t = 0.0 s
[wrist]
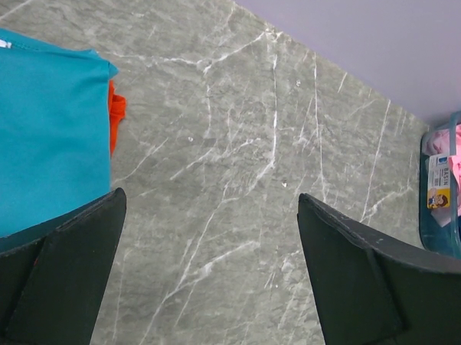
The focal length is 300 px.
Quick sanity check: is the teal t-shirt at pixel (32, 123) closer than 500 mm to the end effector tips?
Yep.
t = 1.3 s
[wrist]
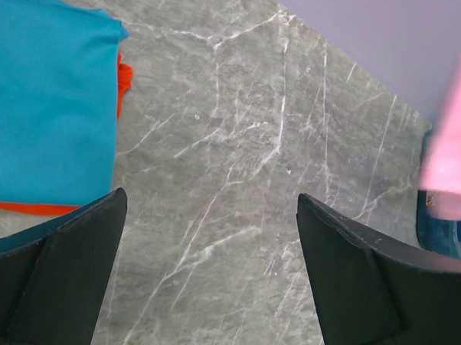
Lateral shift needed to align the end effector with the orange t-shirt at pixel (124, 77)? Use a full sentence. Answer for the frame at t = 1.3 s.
Taken left-right from the claw, the orange t-shirt at pixel (124, 77) is located 111 mm to the left.
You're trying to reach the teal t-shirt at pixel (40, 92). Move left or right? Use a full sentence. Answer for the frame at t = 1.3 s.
Relative to the gripper, the teal t-shirt at pixel (40, 92) is on the left.
